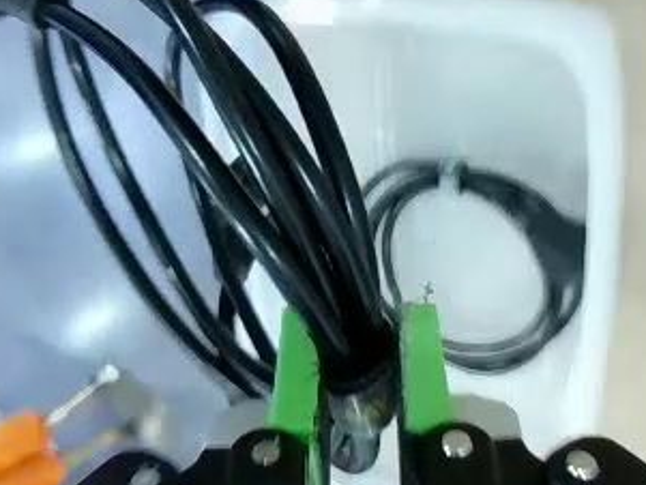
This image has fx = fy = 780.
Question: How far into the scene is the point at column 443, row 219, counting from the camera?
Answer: 48.6 centimeters from the camera.

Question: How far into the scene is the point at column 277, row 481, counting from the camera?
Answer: 10.5 centimeters from the camera.

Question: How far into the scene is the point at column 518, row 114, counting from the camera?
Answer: 42.5 centimeters from the camera.

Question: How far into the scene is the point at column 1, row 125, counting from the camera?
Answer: 237.0 centimeters from the camera.

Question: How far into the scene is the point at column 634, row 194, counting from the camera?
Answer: 42.0 centimeters from the camera.

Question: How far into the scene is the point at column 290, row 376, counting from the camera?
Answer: 13.2 centimeters from the camera.

